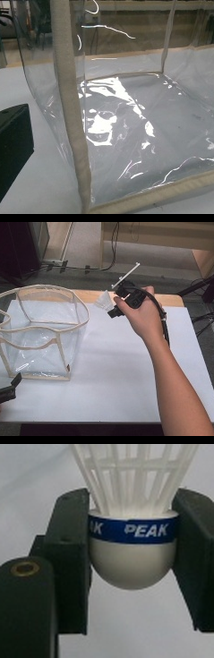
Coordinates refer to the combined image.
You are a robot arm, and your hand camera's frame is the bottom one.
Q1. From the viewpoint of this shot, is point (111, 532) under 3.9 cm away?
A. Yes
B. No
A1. B

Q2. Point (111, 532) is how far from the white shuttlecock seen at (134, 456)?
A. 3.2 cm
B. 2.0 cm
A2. B

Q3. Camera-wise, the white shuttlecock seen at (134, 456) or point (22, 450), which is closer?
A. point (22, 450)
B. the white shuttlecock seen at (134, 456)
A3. B

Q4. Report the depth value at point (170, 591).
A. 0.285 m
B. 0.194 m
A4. A

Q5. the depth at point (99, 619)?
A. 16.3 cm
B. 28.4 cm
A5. B

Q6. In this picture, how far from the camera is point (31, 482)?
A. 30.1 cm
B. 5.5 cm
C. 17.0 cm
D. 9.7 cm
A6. A

